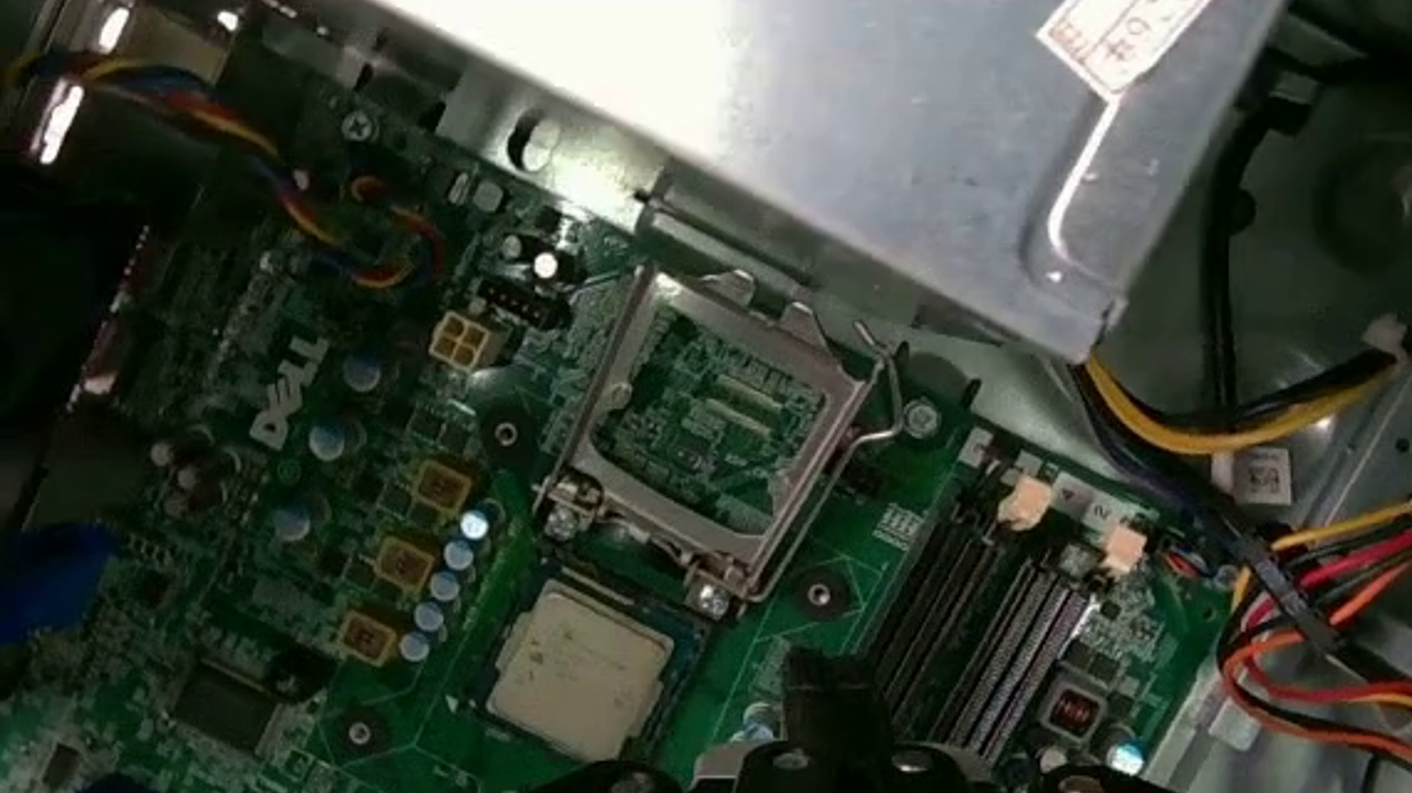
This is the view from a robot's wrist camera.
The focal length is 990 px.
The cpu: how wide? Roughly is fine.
My estimate is 0.03 metres.
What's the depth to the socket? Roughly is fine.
Its depth is about 0.21 metres.
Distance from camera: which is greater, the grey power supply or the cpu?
The cpu is further.
